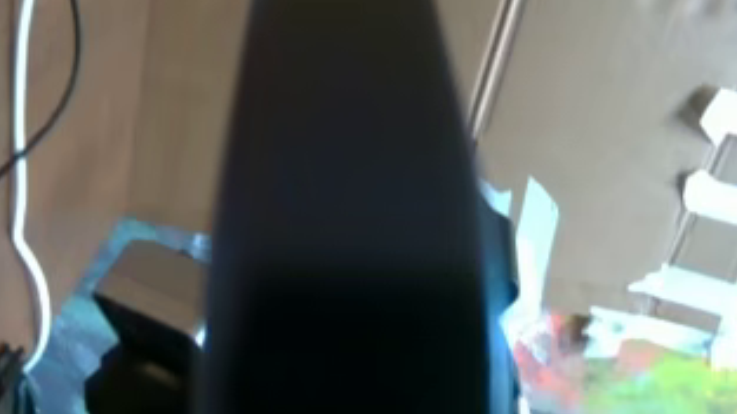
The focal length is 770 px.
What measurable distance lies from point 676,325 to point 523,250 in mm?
256

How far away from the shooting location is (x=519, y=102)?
99.9 centimetres

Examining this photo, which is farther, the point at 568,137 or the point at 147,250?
the point at 568,137

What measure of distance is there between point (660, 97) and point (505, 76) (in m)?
0.20

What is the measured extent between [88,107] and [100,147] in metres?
0.09

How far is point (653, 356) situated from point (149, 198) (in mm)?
763

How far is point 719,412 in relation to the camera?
1.22 meters

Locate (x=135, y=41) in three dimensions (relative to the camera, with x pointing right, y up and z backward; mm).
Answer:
(-284, 202, -900)

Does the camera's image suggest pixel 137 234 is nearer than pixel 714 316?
Yes

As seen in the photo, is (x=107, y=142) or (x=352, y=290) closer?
(x=352, y=290)

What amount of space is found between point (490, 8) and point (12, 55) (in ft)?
1.95

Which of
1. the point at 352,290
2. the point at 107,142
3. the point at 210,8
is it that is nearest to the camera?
the point at 352,290

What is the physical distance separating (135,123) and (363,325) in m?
1.00

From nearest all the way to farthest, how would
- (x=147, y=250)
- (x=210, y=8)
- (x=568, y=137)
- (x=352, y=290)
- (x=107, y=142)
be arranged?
(x=352, y=290) < (x=147, y=250) < (x=107, y=142) < (x=210, y=8) < (x=568, y=137)

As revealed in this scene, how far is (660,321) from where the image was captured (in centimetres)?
114.3

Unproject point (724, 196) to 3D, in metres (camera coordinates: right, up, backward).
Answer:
(0.465, 0.015, -1.060)

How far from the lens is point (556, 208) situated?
1061 mm

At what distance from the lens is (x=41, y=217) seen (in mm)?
689

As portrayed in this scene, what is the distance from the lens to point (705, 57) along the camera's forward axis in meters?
0.98

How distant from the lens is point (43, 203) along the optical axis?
0.68 metres

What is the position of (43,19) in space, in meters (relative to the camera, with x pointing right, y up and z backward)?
(-0.260, 0.149, -0.582)

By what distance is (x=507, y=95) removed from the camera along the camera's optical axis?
0.99 meters

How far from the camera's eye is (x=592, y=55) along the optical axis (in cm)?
97.5
